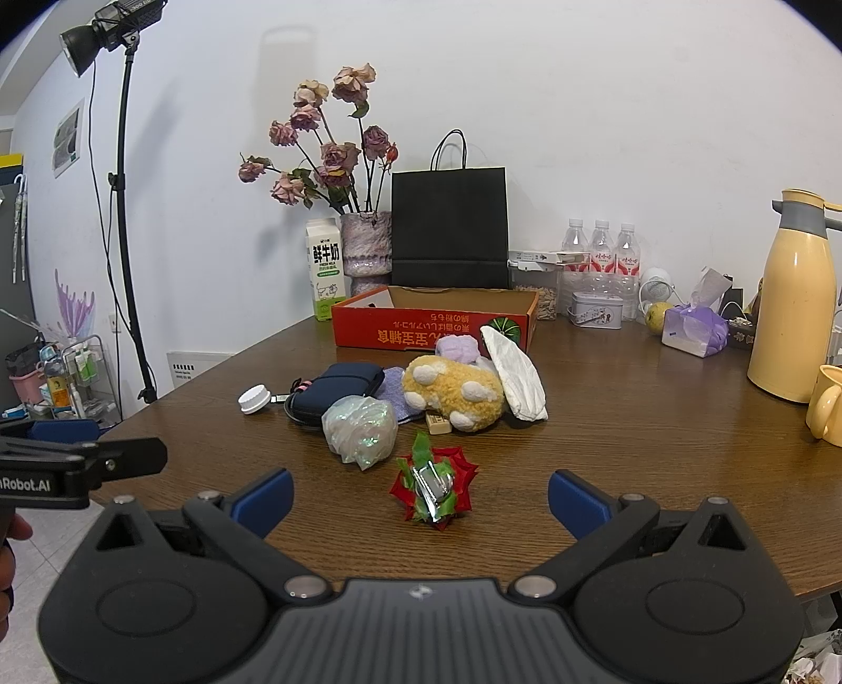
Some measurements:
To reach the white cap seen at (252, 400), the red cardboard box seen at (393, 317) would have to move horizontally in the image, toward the left.
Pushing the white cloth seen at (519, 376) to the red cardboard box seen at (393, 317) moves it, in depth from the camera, farther
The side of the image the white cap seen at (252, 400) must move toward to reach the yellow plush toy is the right.
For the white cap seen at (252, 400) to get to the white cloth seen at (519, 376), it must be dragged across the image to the right.
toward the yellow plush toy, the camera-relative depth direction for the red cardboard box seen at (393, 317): closer
